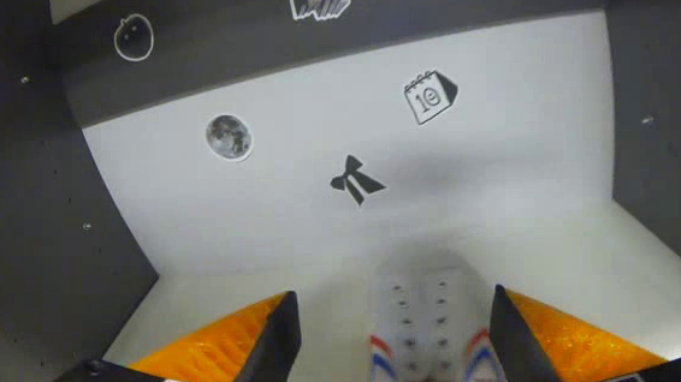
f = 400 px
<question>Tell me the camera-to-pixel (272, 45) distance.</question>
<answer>27.1 centimeters</answer>
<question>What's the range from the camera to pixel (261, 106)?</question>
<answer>29.4 centimeters</answer>
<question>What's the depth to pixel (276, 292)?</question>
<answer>33.7 centimeters</answer>
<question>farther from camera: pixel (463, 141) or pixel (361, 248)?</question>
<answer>pixel (361, 248)</answer>
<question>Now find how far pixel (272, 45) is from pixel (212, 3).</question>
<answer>6.6 centimeters</answer>
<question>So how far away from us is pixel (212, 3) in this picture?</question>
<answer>25.8 centimeters</answer>
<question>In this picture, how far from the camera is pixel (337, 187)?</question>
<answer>32.0 centimeters</answer>
